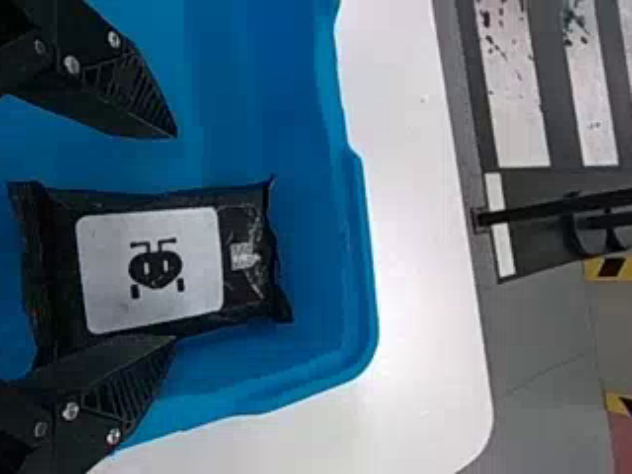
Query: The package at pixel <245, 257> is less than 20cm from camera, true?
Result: no
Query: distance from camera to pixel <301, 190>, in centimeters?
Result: 25.1
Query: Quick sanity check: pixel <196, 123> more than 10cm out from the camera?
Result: yes
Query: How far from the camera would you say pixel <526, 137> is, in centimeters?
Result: 188.6
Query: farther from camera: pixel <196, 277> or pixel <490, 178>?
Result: pixel <490, 178>
